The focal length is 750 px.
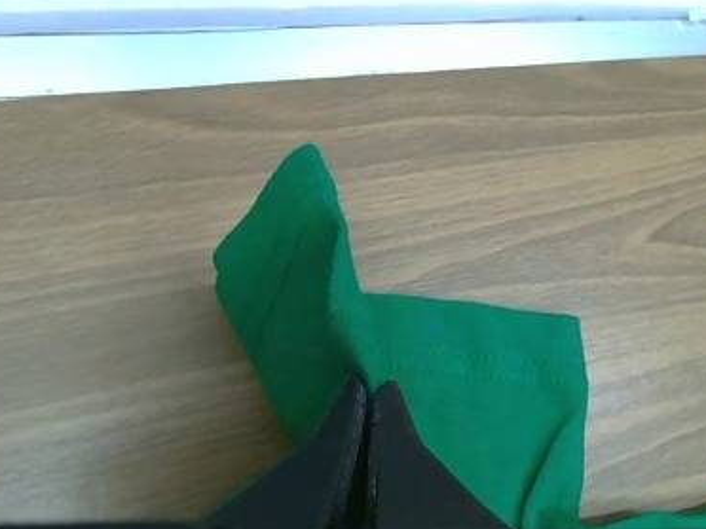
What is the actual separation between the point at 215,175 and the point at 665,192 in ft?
0.51

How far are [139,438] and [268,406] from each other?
0.116ft

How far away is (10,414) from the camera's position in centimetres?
19.5

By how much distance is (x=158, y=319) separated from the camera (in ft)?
0.69

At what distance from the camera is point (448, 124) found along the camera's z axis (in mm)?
243

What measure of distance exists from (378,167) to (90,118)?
8.4cm

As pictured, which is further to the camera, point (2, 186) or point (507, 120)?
point (507, 120)

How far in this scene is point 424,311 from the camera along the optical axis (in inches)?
8.86

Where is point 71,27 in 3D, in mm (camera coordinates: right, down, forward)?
(-80, -68, 221)

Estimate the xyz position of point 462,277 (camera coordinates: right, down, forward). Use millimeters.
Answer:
(35, 4, 233)

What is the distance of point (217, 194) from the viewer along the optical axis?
22.0cm

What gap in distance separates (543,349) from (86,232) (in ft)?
0.46

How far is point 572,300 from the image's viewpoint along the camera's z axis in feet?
0.79

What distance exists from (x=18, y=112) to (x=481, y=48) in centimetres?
14.5

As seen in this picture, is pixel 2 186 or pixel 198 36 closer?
pixel 2 186

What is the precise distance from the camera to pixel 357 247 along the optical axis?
8.93 inches

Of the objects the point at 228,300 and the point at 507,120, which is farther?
the point at 507,120

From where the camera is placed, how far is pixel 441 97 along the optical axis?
0.24 m

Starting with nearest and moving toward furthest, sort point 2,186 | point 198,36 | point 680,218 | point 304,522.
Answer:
1. point 304,522
2. point 2,186
3. point 198,36
4. point 680,218

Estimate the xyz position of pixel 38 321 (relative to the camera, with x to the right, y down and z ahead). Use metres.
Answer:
(-0.083, 0.015, 0.202)

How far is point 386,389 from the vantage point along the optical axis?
0.455 feet

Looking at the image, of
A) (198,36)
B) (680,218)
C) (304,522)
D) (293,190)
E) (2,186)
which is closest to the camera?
(304,522)

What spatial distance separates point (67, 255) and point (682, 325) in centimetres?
19.7
